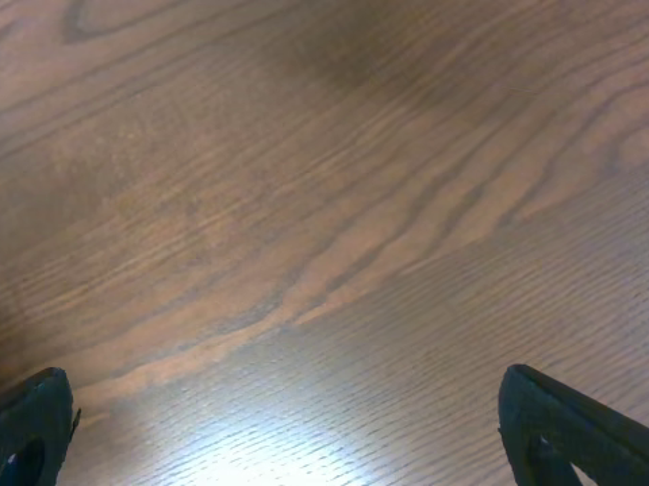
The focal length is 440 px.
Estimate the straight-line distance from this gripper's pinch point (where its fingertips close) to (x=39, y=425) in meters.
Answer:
0.048

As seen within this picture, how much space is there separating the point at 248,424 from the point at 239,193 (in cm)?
15.1

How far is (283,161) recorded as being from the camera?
0.949 ft

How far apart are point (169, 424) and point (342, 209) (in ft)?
0.599

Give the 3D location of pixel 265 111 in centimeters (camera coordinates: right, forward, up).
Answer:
(-4.0, 29.1, 8.8)

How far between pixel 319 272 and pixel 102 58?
0.215m

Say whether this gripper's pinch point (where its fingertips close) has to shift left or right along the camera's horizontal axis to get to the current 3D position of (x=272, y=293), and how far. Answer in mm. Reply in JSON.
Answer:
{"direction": "left", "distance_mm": 24}

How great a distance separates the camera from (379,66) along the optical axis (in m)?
0.291

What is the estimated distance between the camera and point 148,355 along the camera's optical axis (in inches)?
11.18

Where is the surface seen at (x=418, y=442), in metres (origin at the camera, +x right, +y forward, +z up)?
(0.058, 0.280, -0.124)

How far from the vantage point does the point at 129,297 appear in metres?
0.286

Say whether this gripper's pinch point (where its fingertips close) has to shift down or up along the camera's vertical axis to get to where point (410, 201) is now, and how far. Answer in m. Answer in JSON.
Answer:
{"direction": "up", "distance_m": 0.061}

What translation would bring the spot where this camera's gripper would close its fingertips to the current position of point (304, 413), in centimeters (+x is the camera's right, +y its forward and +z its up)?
(-0.3, 18.7, -7.5)

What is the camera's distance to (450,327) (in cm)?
28.3

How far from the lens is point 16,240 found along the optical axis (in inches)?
11.36

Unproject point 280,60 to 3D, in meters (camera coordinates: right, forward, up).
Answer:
(-0.030, 0.292, 0.123)

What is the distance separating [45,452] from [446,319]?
240 millimetres

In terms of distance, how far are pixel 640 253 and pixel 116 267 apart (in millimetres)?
332

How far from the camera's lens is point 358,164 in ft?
0.947

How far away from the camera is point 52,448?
85 mm

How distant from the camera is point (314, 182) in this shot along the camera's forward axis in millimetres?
288

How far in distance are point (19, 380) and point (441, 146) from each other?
32.7 centimetres
